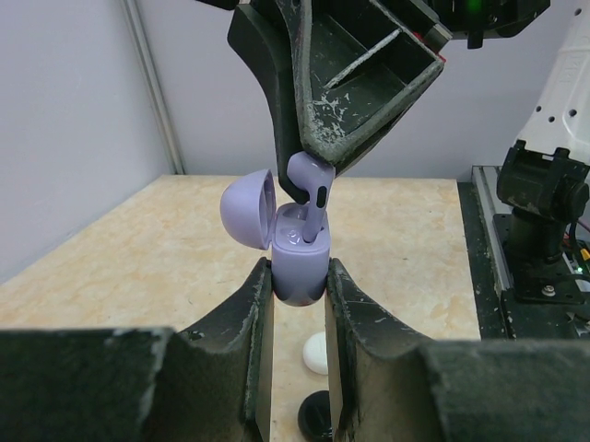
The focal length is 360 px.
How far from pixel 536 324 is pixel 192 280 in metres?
0.440

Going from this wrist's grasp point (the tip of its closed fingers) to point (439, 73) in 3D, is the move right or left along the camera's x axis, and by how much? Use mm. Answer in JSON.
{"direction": "right", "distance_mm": 56}

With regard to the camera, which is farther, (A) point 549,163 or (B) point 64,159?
(B) point 64,159

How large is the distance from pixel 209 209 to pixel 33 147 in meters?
0.319

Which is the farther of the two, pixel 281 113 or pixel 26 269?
pixel 26 269

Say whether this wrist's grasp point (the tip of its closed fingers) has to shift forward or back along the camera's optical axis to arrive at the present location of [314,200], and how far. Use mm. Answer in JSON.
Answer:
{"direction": "back", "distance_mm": 29}

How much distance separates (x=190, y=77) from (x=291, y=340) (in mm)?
680

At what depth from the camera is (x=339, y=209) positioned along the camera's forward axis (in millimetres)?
668

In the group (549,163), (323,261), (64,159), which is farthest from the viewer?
(64,159)

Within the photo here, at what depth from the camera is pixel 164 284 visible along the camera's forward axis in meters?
0.530

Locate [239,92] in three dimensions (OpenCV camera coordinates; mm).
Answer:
(-138, -295, 820)

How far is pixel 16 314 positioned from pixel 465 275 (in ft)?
2.049

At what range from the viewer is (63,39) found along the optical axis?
2.145ft

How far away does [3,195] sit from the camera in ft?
1.900

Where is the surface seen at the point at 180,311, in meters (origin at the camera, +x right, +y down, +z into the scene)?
(-0.158, 0.119, 0.474)

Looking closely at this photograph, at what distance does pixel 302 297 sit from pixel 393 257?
422 mm

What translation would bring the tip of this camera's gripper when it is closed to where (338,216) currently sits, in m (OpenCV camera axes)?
(0.069, -0.028, 0.494)

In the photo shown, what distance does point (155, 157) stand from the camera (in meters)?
0.912

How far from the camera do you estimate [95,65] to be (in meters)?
0.724

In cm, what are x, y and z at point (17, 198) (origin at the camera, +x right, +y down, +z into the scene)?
(-47.6, -3.9, 59.9)

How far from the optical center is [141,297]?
1.665ft

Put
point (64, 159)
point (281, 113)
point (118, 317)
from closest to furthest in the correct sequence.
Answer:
point (281, 113), point (118, 317), point (64, 159)

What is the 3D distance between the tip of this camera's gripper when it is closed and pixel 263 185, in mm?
42

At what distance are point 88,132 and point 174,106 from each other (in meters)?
0.228

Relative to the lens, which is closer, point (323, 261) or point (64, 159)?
point (323, 261)

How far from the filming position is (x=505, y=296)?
0.429 metres

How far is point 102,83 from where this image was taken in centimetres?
74.4
